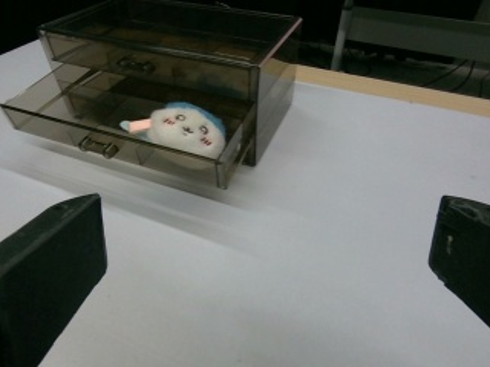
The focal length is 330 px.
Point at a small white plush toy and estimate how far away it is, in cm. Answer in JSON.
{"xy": [186, 129], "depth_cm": 25.8}
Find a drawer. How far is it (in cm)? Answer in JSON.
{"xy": [71, 110], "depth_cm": 35.4}
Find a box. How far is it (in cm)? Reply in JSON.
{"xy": [143, 54], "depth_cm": 29.2}
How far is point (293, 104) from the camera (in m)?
0.411
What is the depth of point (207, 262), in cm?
25.0
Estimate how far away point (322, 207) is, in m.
0.290
